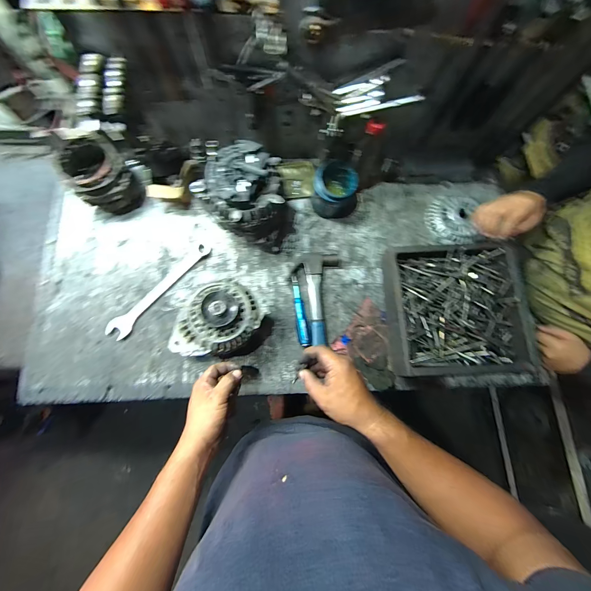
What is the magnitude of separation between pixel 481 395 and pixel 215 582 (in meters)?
1.55

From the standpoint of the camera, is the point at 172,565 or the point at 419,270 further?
the point at 419,270

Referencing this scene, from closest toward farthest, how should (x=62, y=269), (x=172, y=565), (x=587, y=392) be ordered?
(x=172, y=565) < (x=62, y=269) < (x=587, y=392)

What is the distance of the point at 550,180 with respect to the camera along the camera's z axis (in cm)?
134.3

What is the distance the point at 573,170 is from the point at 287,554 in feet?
5.81

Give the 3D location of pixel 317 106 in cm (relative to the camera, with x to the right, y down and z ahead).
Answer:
(3.7, -32.4, 47.9)

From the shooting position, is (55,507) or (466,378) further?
(55,507)

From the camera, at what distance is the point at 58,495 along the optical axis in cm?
124.1

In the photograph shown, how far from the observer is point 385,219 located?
701mm

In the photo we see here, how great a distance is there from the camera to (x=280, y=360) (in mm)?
613

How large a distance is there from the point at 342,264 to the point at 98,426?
4.914 feet

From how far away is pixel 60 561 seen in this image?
119.9 cm

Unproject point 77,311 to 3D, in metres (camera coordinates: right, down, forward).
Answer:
(-0.484, 0.036, 0.622)

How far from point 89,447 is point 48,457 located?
0.533ft

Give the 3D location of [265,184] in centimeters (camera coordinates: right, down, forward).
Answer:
(-5.8, -21.5, 54.5)

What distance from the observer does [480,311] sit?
562 millimetres

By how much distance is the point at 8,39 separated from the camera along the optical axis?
798 millimetres

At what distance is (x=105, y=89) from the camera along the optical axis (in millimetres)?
449

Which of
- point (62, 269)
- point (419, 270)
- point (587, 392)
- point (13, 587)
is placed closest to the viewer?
point (419, 270)

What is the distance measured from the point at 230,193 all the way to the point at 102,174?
30.3 centimetres

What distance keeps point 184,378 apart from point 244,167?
0.44 m

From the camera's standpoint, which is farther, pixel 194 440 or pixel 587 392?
pixel 587 392

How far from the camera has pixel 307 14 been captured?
0.42m
